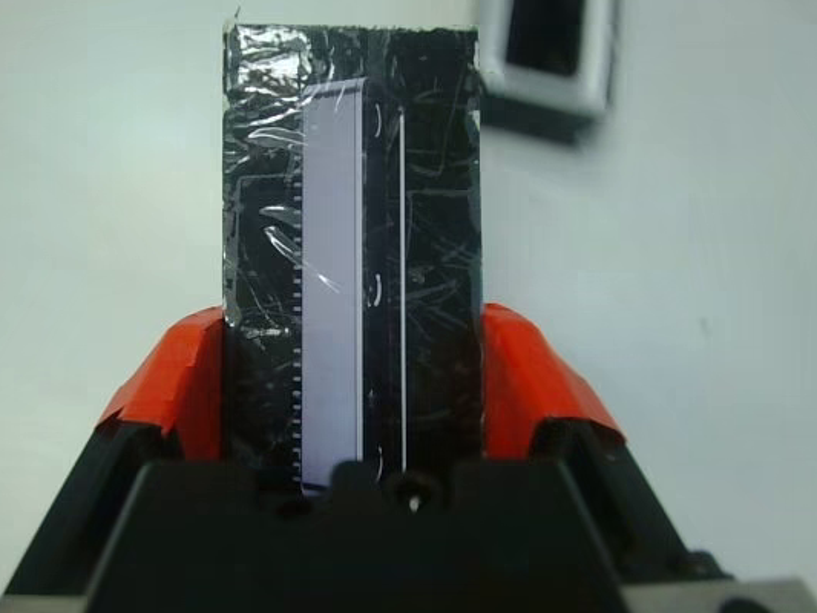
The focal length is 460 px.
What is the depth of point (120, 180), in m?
0.163
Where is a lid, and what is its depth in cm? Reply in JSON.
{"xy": [351, 267], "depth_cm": 11.1}
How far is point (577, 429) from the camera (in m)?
0.078
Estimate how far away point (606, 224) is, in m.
0.171
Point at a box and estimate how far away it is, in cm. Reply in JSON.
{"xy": [554, 45], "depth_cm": 16.0}
